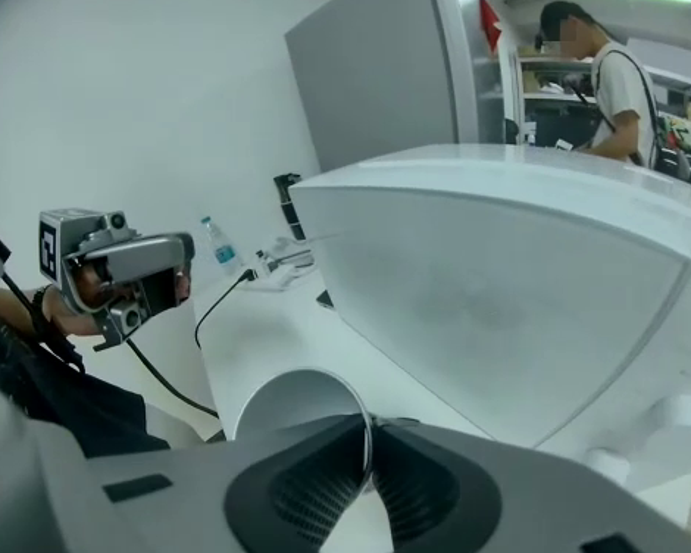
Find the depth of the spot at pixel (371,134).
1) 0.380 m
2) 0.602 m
2
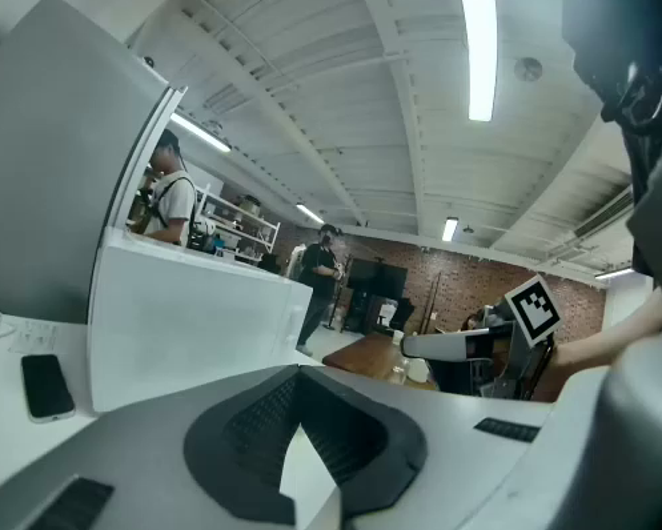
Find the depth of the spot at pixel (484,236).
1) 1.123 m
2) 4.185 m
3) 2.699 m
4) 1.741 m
2
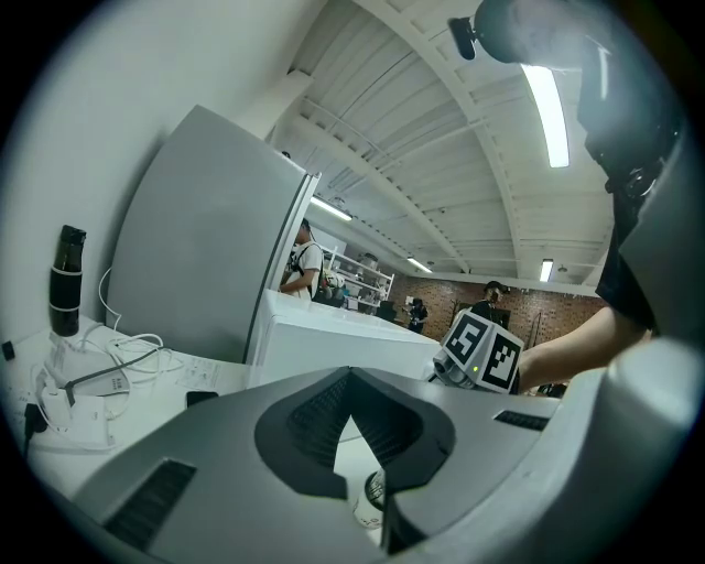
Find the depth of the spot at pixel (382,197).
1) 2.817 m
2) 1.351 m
1
